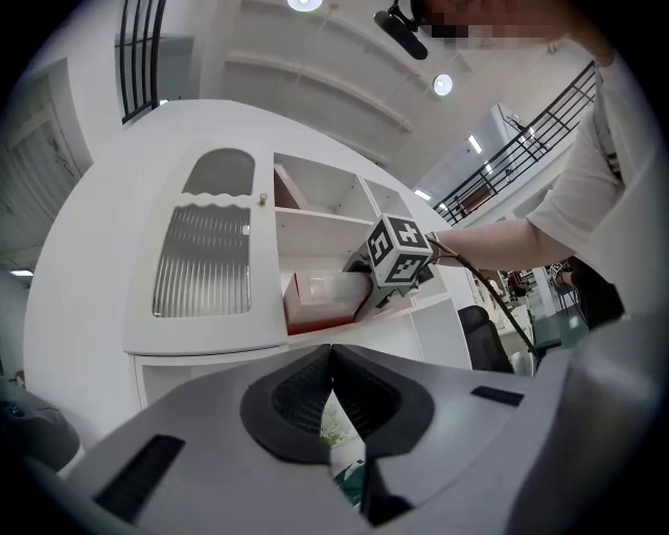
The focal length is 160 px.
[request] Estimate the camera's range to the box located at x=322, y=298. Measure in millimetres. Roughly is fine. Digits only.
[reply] 240
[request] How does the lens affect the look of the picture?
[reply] The wide lens bends straight lines and leaves the corners dark.
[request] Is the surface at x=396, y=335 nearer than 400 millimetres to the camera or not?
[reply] Nope
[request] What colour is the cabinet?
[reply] White
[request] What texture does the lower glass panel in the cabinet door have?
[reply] Vertical ribs
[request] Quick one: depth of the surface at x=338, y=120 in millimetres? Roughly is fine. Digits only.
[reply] 3109
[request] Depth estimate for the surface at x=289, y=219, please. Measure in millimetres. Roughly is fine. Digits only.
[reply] 403
